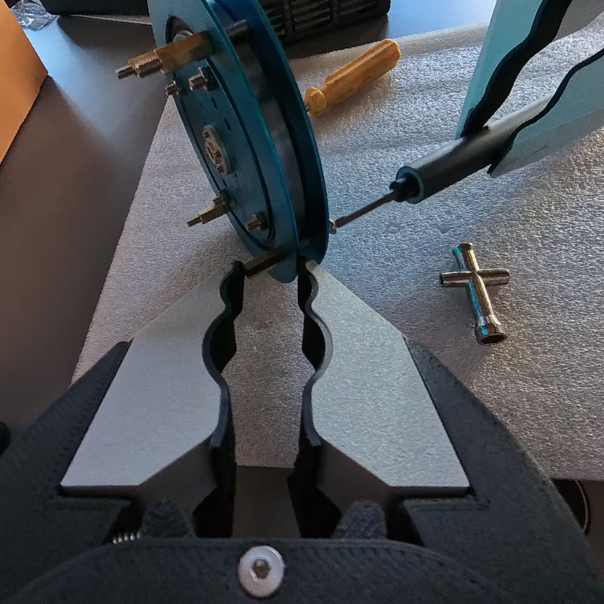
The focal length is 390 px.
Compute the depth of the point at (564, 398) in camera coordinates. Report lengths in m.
It's about 0.148 metres away.
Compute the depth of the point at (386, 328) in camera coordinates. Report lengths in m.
It's about 0.101 metres away.
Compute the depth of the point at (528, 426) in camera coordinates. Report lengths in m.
It's about 0.145 metres away.
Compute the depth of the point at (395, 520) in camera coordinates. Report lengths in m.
It's about 0.065 metres away.
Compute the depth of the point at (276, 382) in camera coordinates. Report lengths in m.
It's about 0.165 metres away.
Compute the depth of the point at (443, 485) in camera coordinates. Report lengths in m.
It's about 0.066 metres away.
